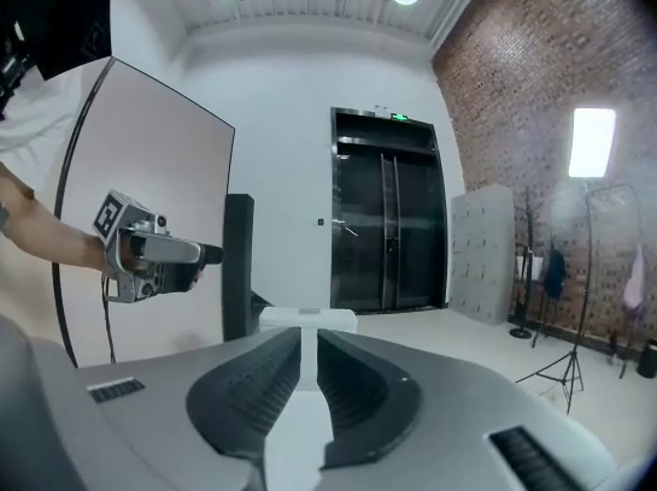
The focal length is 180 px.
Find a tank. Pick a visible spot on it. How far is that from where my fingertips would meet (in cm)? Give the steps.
Where the fingertips would meet: pixel (296, 325), depth ≈ 10.7 cm
Tank: pixel (308, 321), depth ≈ 61.0 cm
Forward = object depth - fingertip depth = 61.0 - 10.7 = 50.3 cm
Right of the fingertips ≈ 1.0 cm
Down from the fingertips ≈ 23.6 cm
Total distance = √(forward² + right² + down²) = √(50.3² + 1.0² + 23.6²) = 55.6 cm
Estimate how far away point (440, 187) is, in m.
2.575
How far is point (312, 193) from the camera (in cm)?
257.1
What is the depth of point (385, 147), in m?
2.581
